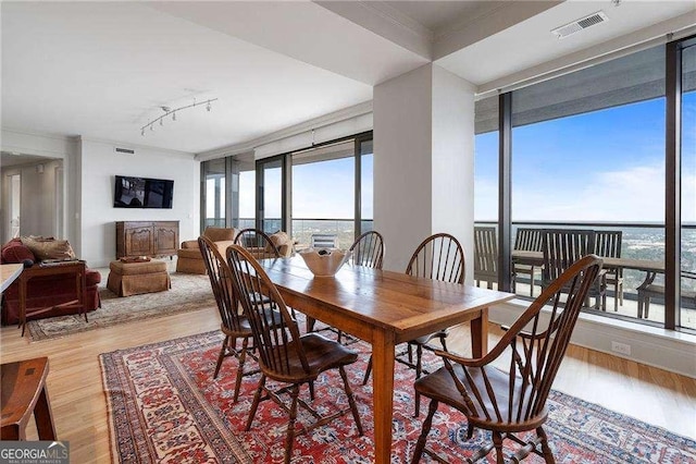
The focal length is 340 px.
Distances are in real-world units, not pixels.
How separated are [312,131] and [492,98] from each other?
291 cm

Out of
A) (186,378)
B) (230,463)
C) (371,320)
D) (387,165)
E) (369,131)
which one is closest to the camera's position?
(371,320)

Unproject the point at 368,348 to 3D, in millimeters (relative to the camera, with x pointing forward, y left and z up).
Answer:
(2832, -169, -970)

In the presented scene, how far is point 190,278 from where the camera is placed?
593cm

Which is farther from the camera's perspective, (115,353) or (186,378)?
(115,353)

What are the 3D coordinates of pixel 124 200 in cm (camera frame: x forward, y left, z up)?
(743, 491, 68)

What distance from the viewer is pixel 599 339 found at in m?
2.81

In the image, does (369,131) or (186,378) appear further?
(369,131)

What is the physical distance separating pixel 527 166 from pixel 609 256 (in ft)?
3.78

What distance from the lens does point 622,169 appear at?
304cm

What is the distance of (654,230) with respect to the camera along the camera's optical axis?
2.85 metres

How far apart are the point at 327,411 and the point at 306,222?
5.04m

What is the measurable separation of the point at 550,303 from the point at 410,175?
1914mm

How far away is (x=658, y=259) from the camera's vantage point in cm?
282

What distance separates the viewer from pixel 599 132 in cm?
319

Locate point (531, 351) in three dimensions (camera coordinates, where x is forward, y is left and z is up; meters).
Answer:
(1.15, -0.62, -0.41)

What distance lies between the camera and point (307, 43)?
2.78 metres

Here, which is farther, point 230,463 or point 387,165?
point 387,165

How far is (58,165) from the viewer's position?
703cm

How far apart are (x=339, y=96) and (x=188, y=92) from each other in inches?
77.9

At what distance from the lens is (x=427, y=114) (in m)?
3.20

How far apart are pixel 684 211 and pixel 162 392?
3963 mm

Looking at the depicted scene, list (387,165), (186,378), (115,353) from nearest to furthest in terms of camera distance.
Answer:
1. (186,378)
2. (115,353)
3. (387,165)
